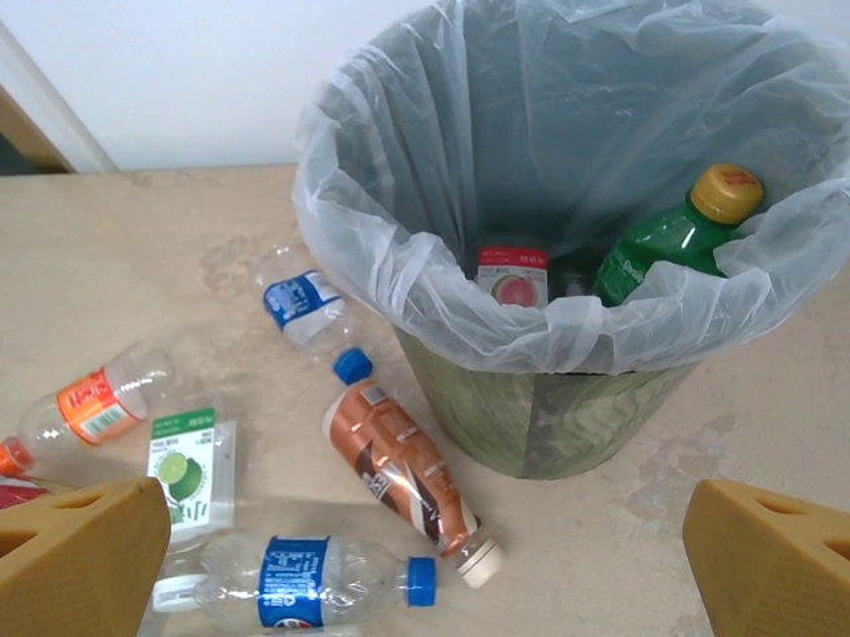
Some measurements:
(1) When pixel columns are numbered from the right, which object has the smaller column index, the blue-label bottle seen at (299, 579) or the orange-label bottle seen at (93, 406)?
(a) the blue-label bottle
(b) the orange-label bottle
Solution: (a) the blue-label bottle
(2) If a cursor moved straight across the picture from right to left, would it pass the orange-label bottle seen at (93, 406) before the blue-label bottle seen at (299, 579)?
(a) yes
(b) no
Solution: (b) no
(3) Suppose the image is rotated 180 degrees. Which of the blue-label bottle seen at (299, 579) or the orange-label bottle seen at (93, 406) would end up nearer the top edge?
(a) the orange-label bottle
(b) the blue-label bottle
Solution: (b) the blue-label bottle
